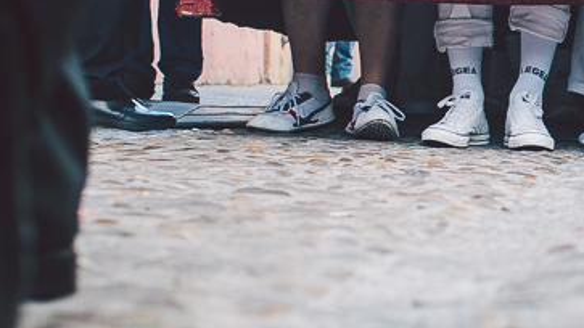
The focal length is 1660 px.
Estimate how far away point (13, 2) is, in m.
0.969
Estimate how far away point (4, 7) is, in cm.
96.8
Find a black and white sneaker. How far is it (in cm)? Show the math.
Pixel: (293, 111)
Opposite edges: (245, 124), (330, 105)
Size in pixels = sqrt((330 - 245)**2 + (124 - 105)**2) = 87 px
Real size ~ 14.1 cm
Depth = focal length * real size / size in pixels = 1660 * 14.1 / 87 = 269.0 cm
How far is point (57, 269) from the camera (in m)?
1.201
